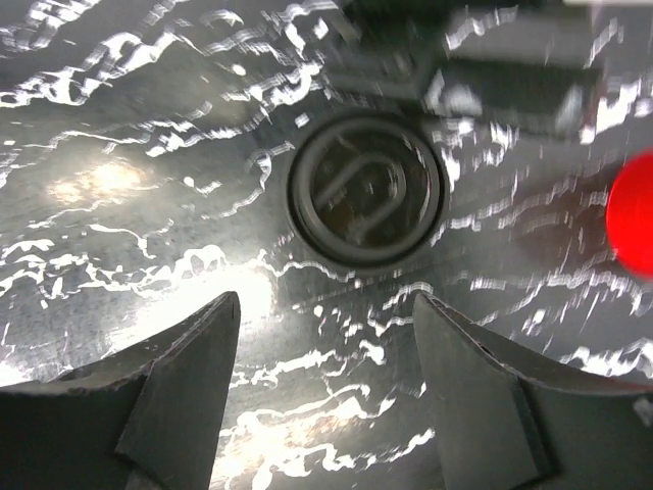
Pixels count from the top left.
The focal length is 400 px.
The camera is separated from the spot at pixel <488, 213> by 12 inches.
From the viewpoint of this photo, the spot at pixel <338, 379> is 12 inches away.
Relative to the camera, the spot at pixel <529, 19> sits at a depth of 12 inches.
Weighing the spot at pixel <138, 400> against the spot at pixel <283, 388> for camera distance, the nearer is the spot at pixel <138, 400>.
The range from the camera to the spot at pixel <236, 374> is 12 inches.
